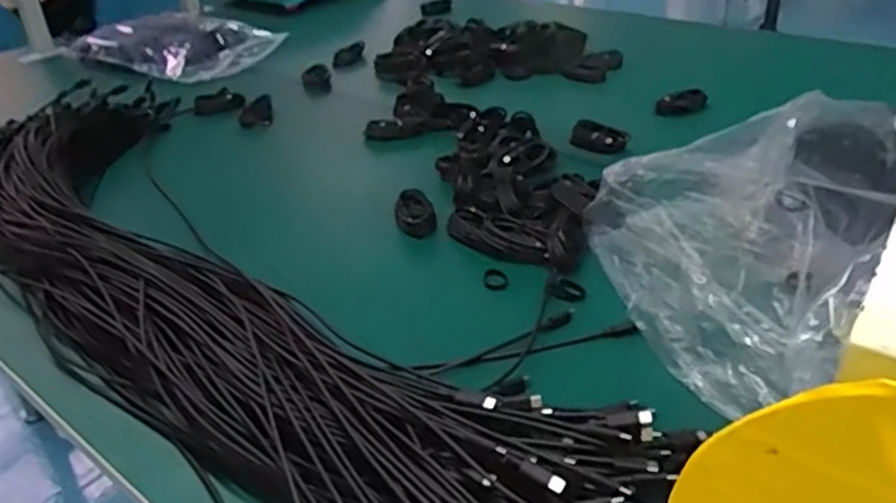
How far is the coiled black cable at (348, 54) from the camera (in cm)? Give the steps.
Edges: (332, 62), (364, 48)
True span: about 6.2 cm
Apparent span = sqrt((364 - 332)^2 + (62 - 48)^2) = 35 px
Focal length: about 740 px
Distance from the camera = focal length * true span / apparent span = 740 * 6.2 / 35 = 131.1 cm
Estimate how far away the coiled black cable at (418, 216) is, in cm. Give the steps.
Edges: (416, 188), (416, 238)
True span: about 5.3 cm
Apparent span = 238 - 188 = 50 px
Distance from the camera = focal length * true span / apparent span = 740 * 5.3 / 50 = 78.4 cm
